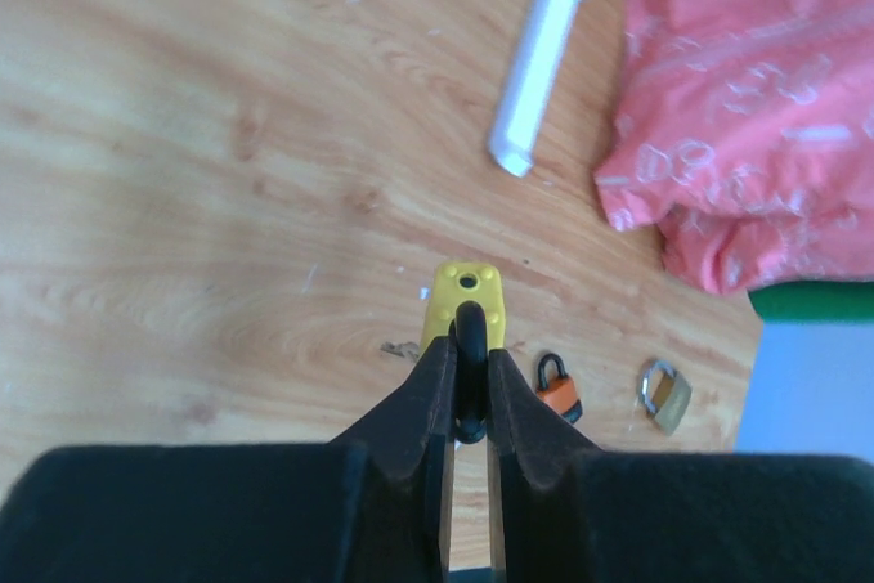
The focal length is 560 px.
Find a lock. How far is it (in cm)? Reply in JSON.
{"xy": [667, 406], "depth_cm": 65.2}
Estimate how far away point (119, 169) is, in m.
0.291
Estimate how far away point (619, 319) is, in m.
0.596
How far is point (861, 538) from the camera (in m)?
0.031
